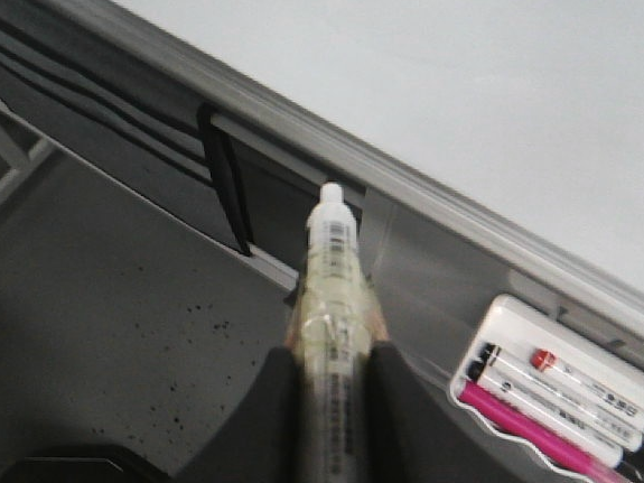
Find the depth of point (214, 424). I need it in millimeters. A rough figure will do. Answer: 1036 mm
Is it point (70, 266) or point (580, 252) that's farther from the camera? Answer: point (70, 266)
Could you work out the distance between point (595, 390) and point (580, 252)? I need it in millimeters. A rough figure will do. Answer: 175 mm
Judging by depth only, is point (120, 315) nearer to the viewer than point (595, 390)? Answer: nope
